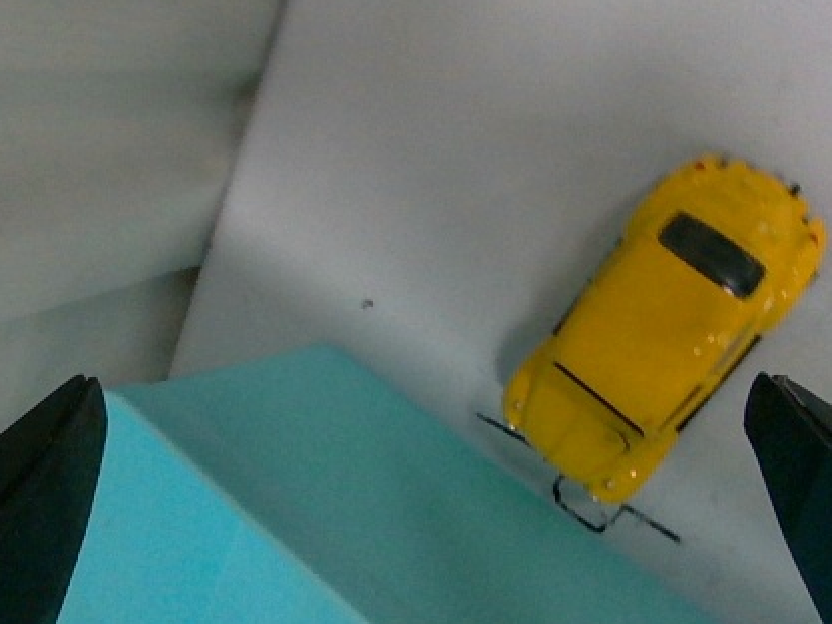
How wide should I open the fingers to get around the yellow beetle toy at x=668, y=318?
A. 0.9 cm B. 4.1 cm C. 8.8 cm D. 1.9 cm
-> B. 4.1 cm
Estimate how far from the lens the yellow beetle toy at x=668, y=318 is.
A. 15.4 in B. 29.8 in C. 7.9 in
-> C. 7.9 in
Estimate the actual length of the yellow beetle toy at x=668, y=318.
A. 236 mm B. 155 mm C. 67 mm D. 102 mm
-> D. 102 mm
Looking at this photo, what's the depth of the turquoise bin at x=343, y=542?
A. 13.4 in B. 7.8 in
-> B. 7.8 in
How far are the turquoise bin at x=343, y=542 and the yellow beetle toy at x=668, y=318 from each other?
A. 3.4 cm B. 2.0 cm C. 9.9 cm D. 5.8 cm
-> C. 9.9 cm
